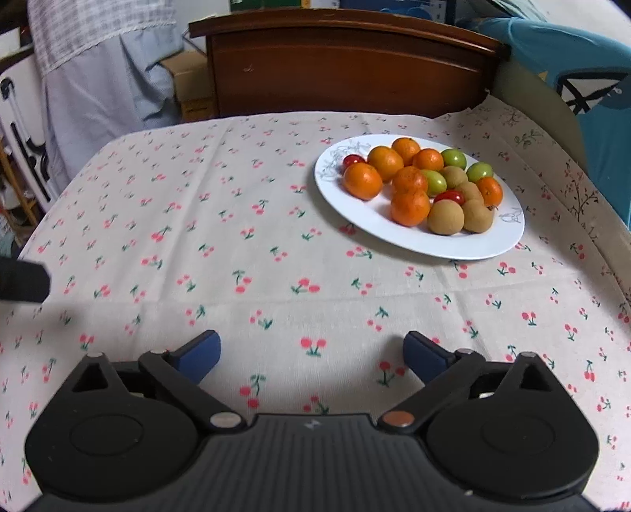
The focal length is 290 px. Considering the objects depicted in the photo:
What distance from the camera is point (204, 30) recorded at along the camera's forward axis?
1.051 ft

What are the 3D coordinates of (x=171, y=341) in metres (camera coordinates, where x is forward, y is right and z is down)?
(0.155, -0.083, 0.045)

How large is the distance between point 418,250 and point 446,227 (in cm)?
3.7

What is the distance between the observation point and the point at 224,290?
183 millimetres

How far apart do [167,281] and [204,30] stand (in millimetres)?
398

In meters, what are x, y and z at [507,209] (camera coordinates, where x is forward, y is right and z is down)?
(0.231, 0.185, -0.053)

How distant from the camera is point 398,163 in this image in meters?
0.247

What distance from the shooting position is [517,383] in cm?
6.2

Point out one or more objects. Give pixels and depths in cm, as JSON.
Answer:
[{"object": "white plate", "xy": [355, 212], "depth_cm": 21.6}, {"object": "wooden headboard", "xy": [347, 67], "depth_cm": 36.6}, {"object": "cherry-print tablecloth", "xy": [236, 220], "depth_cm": 23.0}]

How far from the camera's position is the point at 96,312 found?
16.6 centimetres

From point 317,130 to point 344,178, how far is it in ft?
0.502

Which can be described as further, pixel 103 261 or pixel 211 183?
pixel 211 183

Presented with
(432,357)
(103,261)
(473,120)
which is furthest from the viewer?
(473,120)

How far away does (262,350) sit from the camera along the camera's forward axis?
15.5 centimetres

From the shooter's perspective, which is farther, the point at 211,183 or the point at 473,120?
the point at 473,120

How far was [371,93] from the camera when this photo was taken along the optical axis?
394 millimetres

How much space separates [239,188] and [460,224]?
0.631 feet

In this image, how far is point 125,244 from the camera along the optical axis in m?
0.211
